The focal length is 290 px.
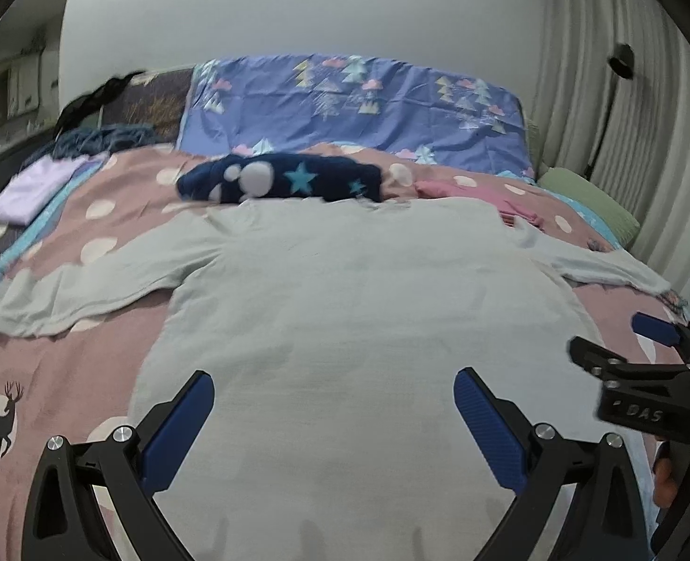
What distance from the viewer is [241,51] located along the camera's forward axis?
2.926ft

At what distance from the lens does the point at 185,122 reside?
0.817 m

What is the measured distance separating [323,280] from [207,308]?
11.1 centimetres

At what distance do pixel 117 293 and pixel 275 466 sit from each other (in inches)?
9.71

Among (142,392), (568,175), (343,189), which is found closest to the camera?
(142,392)

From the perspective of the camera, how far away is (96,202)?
0.424m

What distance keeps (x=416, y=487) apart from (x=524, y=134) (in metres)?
1.432

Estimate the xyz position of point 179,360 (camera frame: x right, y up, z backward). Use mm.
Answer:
(-120, -58, -179)

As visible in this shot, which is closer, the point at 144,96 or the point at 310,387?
the point at 310,387

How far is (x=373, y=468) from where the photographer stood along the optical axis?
0.471 feet

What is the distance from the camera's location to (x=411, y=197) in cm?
63.9

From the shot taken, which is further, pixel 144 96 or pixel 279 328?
pixel 144 96

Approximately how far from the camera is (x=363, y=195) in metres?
0.470

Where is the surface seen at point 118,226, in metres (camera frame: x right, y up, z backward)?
(-0.387, 0.096, -0.377)

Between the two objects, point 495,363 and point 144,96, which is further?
point 144,96

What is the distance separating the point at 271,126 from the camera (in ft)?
2.998

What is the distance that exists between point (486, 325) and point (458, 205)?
0.261 metres

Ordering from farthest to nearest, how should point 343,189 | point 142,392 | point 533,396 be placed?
point 343,189
point 533,396
point 142,392

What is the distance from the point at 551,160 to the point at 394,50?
38.93 inches

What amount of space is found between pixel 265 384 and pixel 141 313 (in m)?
0.147

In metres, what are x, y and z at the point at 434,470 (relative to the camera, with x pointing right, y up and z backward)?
(0.056, -0.116, -0.143)

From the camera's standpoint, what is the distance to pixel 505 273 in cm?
31.3

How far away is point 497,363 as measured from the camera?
0.212m
